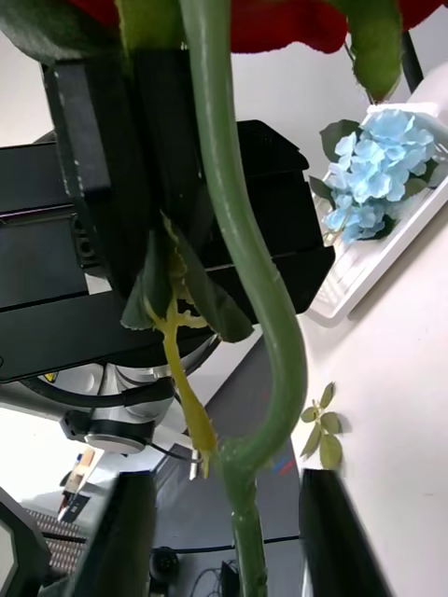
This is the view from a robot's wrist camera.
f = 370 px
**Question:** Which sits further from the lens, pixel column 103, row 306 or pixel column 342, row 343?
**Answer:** The farther one is pixel column 342, row 343.

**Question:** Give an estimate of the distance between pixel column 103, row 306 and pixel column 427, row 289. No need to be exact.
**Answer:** The distance is about 53 centimetres.

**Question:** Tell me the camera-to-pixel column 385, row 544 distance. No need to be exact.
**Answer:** It's about 40 centimetres away.

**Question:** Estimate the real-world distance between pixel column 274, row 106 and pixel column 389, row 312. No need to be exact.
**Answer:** The distance is about 182 centimetres.

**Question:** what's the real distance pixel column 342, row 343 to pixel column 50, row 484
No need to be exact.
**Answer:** 351 centimetres

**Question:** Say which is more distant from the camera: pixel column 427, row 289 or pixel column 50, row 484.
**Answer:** Pixel column 50, row 484 is the more distant one.

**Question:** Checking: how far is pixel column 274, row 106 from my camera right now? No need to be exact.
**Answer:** I'd estimate 203 centimetres.

